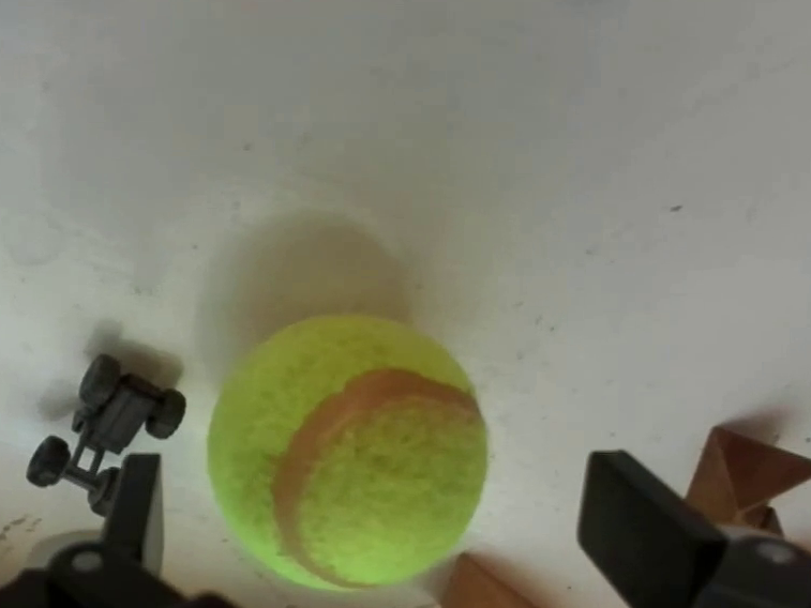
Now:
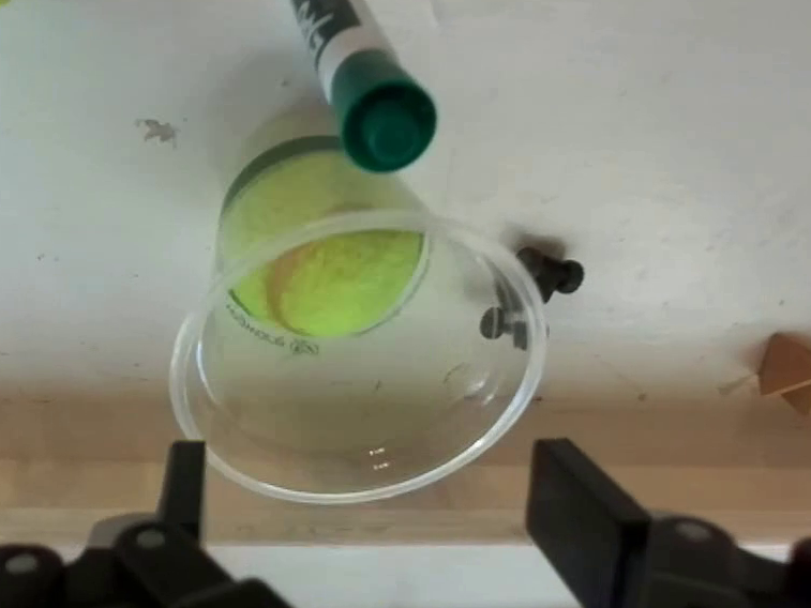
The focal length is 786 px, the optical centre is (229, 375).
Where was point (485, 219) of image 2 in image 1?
[50, 303]
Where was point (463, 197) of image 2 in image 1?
[11, 258]
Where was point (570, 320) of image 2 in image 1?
[188, 484]
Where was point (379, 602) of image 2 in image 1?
out of view
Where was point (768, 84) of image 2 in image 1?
[454, 194]
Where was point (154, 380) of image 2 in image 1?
out of view
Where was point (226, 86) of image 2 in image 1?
out of view
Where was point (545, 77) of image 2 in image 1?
[129, 93]
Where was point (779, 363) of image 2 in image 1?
[463, 595]
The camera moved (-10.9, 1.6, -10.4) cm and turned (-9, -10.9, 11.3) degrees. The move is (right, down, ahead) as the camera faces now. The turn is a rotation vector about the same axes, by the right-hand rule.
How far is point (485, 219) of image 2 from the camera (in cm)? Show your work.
In image 1: (50, 303)
Lens distortion: small
Corrected for the turn = (50, 303) rotated by (9, 10.9, -11.3) degrees = (177, 202)
Shift in x = 177 - 485 = -308 px
Pixels from centre = 177 - 229 = -52 px
Depth = (focal length * move right - pixels from centre * move ahead) / shift = (786 * (-10.9) - (-52) * (-10.4)) / (-308) = (-8567.4 - 540.8) / (-308) = -9108.2 / (-308) = 29.6 cm
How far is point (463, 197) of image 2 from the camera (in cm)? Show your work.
In image 1: (11, 258)
Lens distortion: small
Corrected for the turn = (11, 258) rotated by (9, 10.9, -11.3) degrees = (130, 166)
Shift in x = 130 - 463 = -333 px
Pixels from centre = 130 - 229 = -99 px
Depth = (focal length * move right - pixels from centre * move ahead) / shift = (786 * (-10.9) - (-99) * (-10.4)) / (-333) = (-8567.4 - 1029.6) / (-333) = -9597 / (-333) = 28.8 cm
